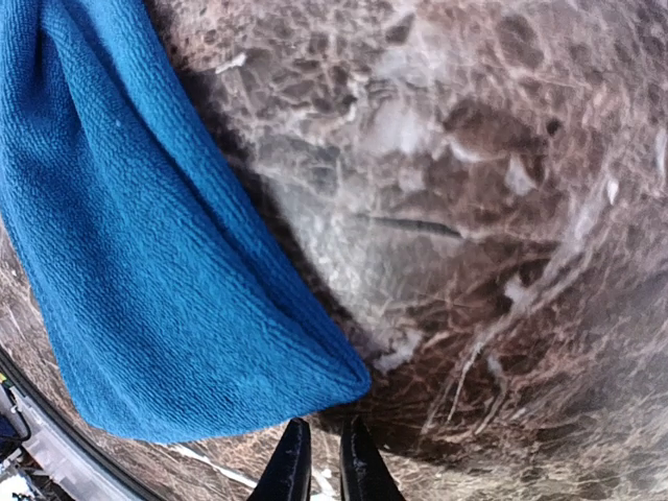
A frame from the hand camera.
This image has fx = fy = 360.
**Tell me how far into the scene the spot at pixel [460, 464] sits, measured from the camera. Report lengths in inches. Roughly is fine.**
The spot at pixel [460, 464] sits about 3 inches away.

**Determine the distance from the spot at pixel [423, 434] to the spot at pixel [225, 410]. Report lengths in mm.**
Looks like 54 millimeters.

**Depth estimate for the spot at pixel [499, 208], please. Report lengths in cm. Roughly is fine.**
About 6 centimeters from the camera.

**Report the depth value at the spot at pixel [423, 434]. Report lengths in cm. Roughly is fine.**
About 9 centimeters.

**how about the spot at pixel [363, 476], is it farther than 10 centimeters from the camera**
nope

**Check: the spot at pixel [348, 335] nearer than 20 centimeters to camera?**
yep

